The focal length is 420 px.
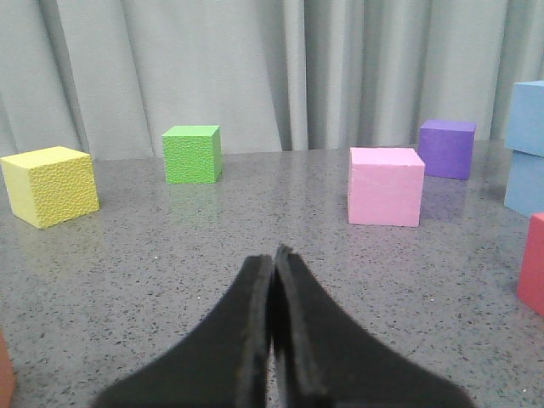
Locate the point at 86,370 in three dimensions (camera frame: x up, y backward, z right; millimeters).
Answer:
(-99, -224, -99)

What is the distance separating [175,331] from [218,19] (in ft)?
1.514

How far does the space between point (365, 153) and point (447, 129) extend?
0.518ft

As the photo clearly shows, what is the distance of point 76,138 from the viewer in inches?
24.38

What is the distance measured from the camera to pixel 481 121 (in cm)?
69.5

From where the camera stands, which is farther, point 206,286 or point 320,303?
point 206,286

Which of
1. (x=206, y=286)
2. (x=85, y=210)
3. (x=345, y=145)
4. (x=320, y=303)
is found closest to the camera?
(x=320, y=303)

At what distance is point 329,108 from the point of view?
664 millimetres

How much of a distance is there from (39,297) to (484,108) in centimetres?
67.5

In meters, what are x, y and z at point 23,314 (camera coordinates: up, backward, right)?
(-0.084, -0.271, -0.161)

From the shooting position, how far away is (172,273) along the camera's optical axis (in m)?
0.313

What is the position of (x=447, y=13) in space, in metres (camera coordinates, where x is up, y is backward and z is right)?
(0.267, -0.652, 0.271)

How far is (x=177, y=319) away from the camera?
0.862ft

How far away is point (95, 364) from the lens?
8.97 inches

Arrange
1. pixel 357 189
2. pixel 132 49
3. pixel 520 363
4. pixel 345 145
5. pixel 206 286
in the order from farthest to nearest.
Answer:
1. pixel 345 145
2. pixel 132 49
3. pixel 357 189
4. pixel 206 286
5. pixel 520 363

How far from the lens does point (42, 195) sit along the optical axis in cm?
38.8

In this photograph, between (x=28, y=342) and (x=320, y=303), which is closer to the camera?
(x=320, y=303)

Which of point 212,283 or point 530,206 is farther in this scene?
point 530,206

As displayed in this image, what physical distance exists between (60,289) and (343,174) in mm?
349

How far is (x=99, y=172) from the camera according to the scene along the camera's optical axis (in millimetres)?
561

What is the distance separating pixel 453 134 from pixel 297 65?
0.810 ft

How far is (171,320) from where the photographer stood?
0.859 ft

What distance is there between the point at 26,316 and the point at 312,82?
514mm
